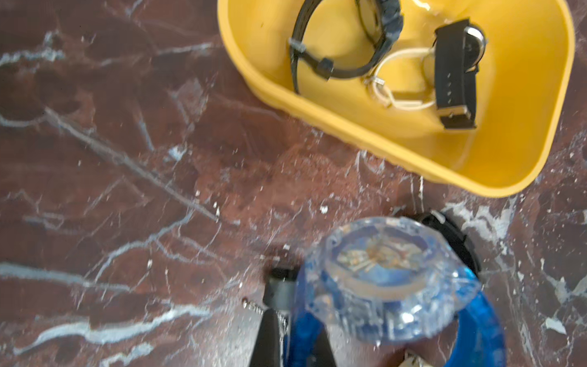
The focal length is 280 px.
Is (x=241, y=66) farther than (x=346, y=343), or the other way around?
(x=346, y=343)

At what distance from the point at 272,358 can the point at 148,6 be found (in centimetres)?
24.3

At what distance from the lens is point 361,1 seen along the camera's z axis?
0.700 ft

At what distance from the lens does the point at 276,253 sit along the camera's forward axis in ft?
0.74

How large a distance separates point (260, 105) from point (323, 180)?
0.254 feet

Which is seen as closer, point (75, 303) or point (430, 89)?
point (75, 303)

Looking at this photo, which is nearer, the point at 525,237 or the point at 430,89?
the point at 430,89

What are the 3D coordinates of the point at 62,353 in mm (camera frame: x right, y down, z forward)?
(-159, 110, 202)

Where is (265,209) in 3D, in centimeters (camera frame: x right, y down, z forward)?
(-2.2, 1.9, 22.5)

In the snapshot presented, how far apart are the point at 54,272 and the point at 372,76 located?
0.885 feet

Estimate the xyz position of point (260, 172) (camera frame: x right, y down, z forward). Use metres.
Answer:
(-0.026, -0.009, 0.224)

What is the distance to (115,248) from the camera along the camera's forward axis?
0.680 ft

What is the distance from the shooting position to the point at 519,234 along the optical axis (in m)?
0.27

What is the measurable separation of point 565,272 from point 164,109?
1.315 feet

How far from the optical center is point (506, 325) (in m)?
0.26

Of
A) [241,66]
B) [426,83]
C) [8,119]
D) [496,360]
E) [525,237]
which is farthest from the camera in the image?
[525,237]

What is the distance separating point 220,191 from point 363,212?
0.395ft

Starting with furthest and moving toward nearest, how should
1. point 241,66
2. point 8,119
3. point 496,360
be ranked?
point 8,119
point 241,66
point 496,360

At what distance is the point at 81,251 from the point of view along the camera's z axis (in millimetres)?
204

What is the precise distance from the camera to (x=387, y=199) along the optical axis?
24.2cm

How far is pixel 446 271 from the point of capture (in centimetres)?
6.8

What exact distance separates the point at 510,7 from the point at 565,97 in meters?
0.13

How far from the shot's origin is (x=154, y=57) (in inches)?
8.31
